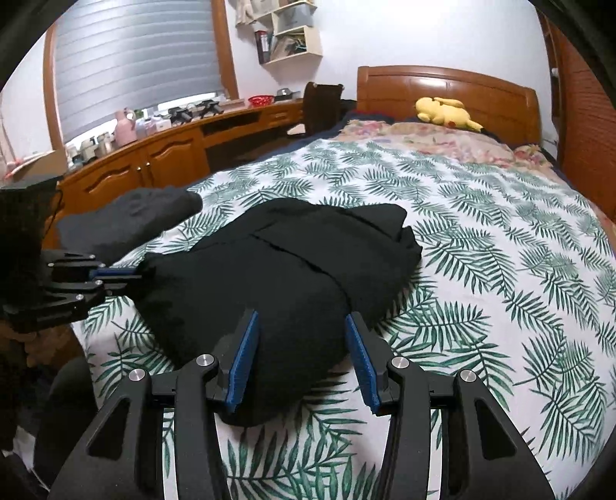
Q1. Please tell me the depth of the folded grey garment at pixel [126, 223] as seen from the camera.
1. 43 centimeters 2. 22 centimeters 3. 82 centimeters 4. 11 centimeters
A1. 1

Q2. Quick one: depth of the wooden desk at pixel [153, 162]?
1. 207 centimeters 2. 96 centimeters
A2. 2

Q3. in the picture how much farther away the yellow plush toy at pixel [447, 112] is than the crumpled black garment at pixel [288, 269]
1. 91 centimeters 2. 182 centimeters
A3. 1

Q4. Which is farther away in this picture, the point at [444, 125] or the point at [224, 318]?
1. the point at [444, 125] 2. the point at [224, 318]
A4. 1

Q5. Report the depth value at the point at [317, 202].
1. 24 centimeters 2. 49 centimeters 3. 98 centimeters 4. 195 centimeters
A5. 2

Q6. Of the point at [174, 154] and the point at [141, 158], which one is farther from the camera?
1. the point at [174, 154] 2. the point at [141, 158]
A6. 1

Q7. is the camera less than 65 centimeters away from the point at [382, 216]
1. No 2. Yes
A7. 2

Q8. I want to know how far the yellow plush toy at pixel [447, 112] is from the folded grey garment at pixel [126, 223].
1. 87 centimeters 2. 171 centimeters 3. 239 centimeters 4. 122 centimeters
A8. 2

